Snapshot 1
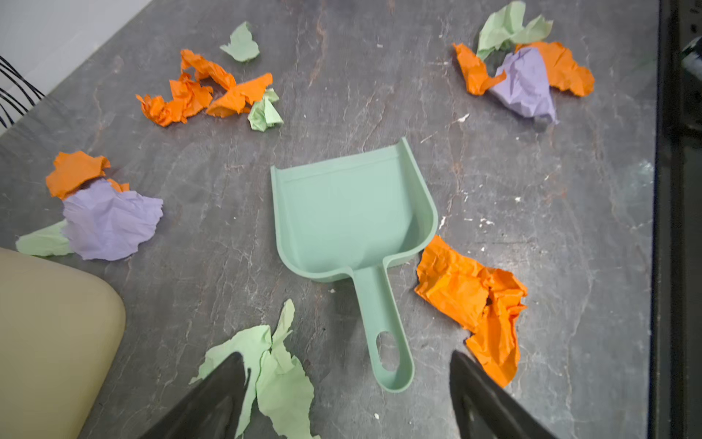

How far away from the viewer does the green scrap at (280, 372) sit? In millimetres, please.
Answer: about 193 mm
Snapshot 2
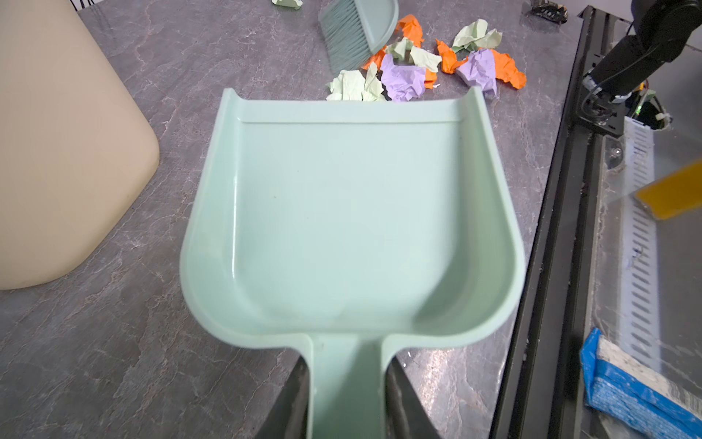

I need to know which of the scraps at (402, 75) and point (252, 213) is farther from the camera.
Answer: the scraps at (402, 75)
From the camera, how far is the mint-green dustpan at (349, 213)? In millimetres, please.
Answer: about 130 mm
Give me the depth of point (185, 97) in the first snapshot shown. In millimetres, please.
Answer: about 299 mm
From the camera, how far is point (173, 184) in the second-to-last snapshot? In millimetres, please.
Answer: about 269 mm
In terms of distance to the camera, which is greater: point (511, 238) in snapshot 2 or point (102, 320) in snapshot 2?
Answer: point (102, 320) in snapshot 2
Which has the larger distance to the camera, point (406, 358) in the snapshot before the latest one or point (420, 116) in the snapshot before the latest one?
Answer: point (420, 116) in the snapshot before the latest one
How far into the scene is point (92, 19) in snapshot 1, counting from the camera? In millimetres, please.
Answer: about 374 mm
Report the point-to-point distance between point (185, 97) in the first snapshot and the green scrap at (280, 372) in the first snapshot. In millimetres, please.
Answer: about 311 mm
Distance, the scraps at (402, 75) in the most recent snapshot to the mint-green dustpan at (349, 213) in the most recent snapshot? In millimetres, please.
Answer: about 312 mm
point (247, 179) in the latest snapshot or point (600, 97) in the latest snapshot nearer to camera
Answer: point (247, 179) in the latest snapshot
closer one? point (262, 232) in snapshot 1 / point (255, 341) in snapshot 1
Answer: point (255, 341) in snapshot 1
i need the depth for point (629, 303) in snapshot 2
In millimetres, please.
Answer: about 252 mm
